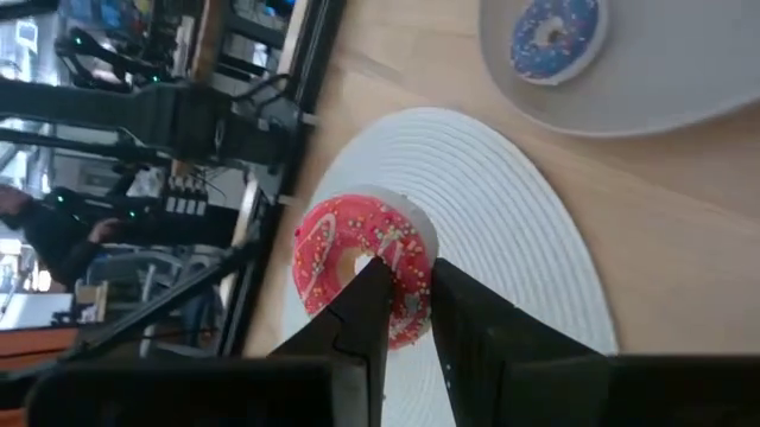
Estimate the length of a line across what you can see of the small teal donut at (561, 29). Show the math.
Actual span ≈ 4.4 cm
Edge pixels: (512, 42), (601, 42)
Span in the image = 601 - 512 = 89 px
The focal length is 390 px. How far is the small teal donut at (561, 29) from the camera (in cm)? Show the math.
Depth = focal length * actual span / span in the image = 390 * 4.4 / 89 = 19.3 cm
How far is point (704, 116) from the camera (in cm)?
13.3
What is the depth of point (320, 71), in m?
0.458
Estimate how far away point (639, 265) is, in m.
0.161
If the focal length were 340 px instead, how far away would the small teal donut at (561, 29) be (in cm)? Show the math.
Depth = focal length * actual span / span in the image = 340 * 4.4 / 89 = 16.8 cm
